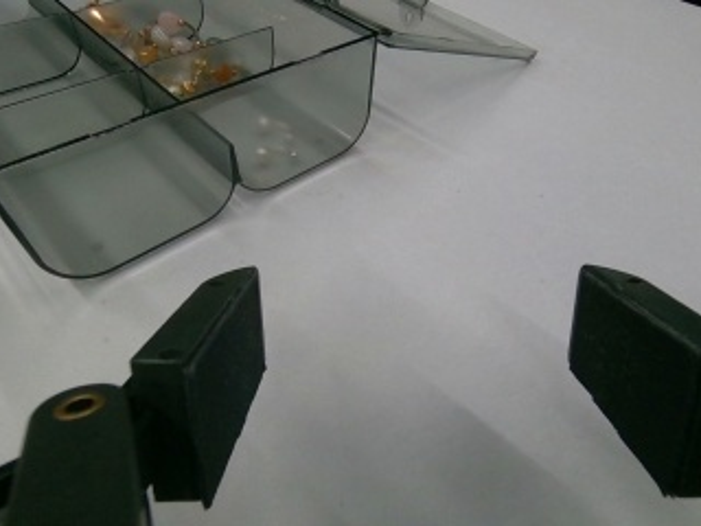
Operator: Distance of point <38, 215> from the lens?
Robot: 0.118 m.
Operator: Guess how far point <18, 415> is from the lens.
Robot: 0.117 m.
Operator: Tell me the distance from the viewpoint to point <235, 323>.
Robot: 0.079 m.
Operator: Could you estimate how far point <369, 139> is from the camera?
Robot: 0.197 m.
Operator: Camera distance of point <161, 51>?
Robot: 0.213 m.
